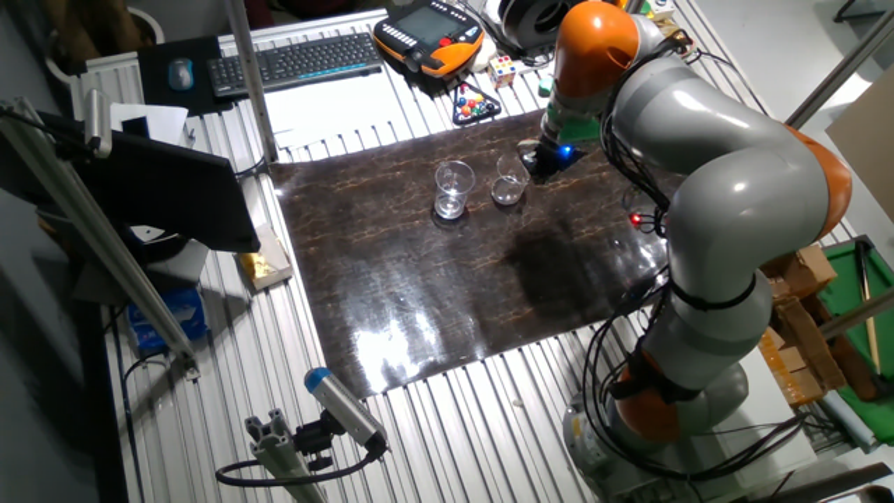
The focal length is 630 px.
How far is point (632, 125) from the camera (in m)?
0.866
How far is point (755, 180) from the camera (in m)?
0.705
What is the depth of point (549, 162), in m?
1.262
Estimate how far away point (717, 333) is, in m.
0.834
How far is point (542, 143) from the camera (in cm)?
121.7
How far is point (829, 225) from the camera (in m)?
0.725
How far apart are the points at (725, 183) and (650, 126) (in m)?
0.163
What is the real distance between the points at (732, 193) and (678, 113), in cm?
16.5
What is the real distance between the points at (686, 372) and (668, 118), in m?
0.353
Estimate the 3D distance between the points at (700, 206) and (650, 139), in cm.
16.1
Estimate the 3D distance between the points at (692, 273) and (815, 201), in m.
0.152
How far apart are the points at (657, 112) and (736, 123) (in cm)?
9.8
